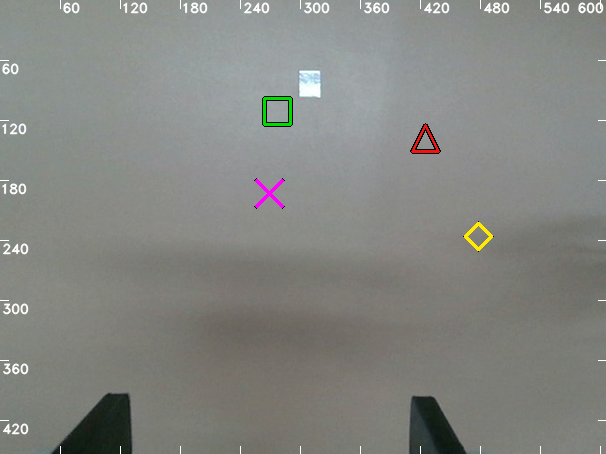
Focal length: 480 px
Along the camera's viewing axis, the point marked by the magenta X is 57 centimeters out.
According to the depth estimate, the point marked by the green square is 55 centimeters from the camera.
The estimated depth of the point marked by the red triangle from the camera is 56 centimeters.
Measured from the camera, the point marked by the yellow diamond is 58 centimeters away.
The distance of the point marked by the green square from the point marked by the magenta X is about 10 centimeters.
